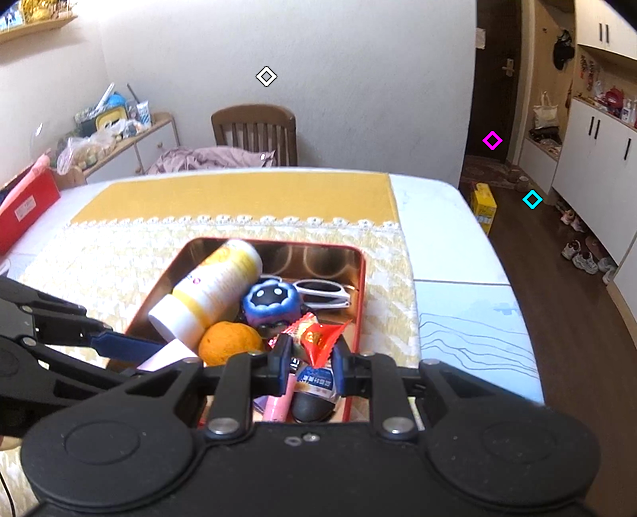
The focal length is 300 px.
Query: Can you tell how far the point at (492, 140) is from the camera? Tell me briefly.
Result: In camera coordinates, the point at (492, 140) has a depth of 2289 millimetres.
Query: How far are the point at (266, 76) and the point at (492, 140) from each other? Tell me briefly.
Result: From the point at (266, 76) to the point at (492, 140) it is 2389 millimetres.
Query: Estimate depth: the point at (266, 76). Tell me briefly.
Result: Looking through the camera, the point at (266, 76) is about 983 millimetres away.
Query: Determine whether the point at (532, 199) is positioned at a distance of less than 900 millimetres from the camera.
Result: no
